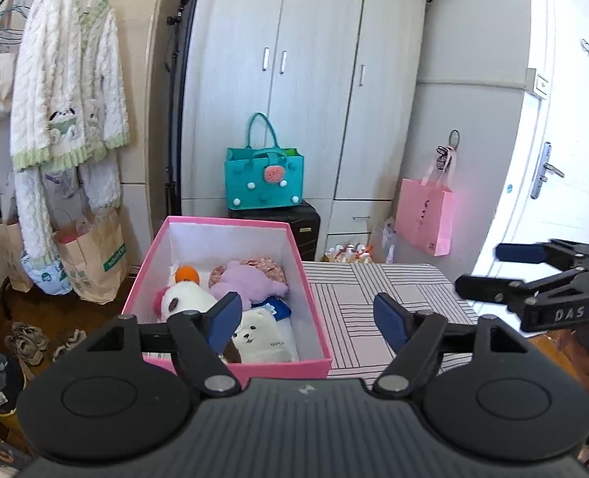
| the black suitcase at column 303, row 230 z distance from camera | 114.9 cm. |
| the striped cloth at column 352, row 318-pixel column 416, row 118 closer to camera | The striped cloth at column 352, row 318. |
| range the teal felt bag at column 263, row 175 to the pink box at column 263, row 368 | 88.0 cm. |
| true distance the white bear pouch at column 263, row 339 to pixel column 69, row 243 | 93.1 cm. |
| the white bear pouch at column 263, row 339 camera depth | 35.8 cm. |
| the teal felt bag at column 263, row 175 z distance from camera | 104.0 cm. |
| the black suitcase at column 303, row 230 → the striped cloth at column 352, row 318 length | 71.1 cm. |
